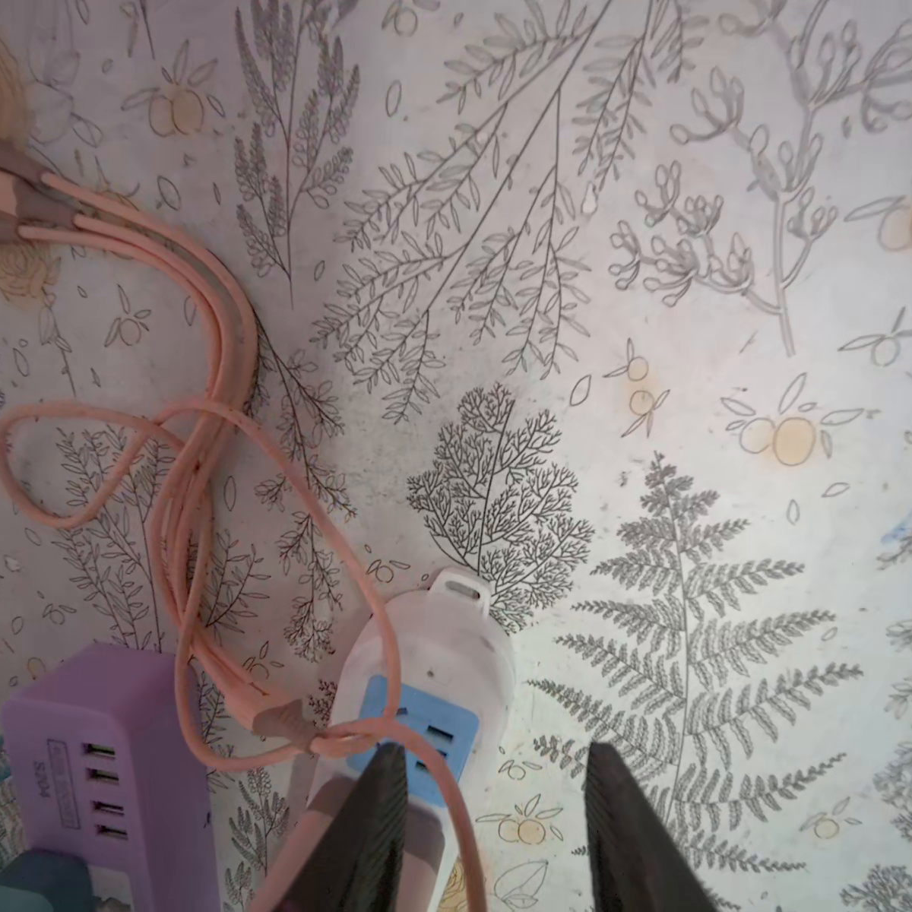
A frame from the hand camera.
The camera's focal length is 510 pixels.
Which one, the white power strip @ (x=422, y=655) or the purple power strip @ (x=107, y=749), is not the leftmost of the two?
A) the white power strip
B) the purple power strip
A
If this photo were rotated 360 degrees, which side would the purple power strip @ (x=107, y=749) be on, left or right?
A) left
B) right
A
